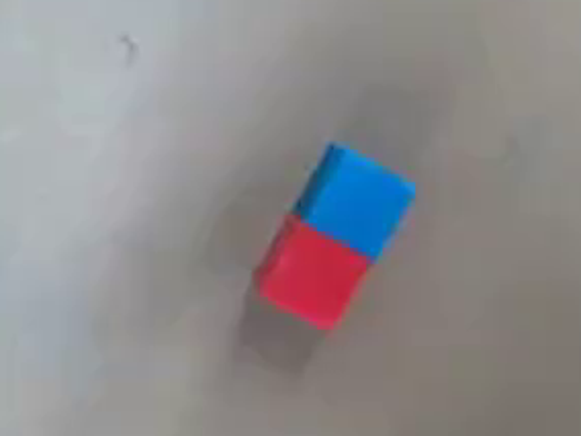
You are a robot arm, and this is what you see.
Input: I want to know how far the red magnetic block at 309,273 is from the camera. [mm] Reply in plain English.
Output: From the lens, the red magnetic block at 309,273 is about 320 mm away.
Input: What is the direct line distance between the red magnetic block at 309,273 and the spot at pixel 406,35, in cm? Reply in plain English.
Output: Going straight from the red magnetic block at 309,273 to the spot at pixel 406,35 covers 11.4 cm.
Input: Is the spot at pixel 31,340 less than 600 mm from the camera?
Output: yes
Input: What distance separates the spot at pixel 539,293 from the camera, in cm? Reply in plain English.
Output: The depth of the spot at pixel 539,293 is 37.2 cm.
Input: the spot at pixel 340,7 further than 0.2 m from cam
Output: yes
